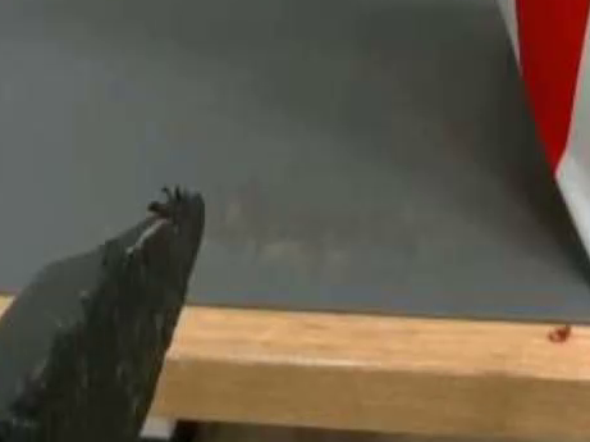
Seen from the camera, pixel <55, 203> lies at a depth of 0.332 m.
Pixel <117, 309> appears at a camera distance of 0.103 m.
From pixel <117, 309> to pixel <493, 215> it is 0.226 m.
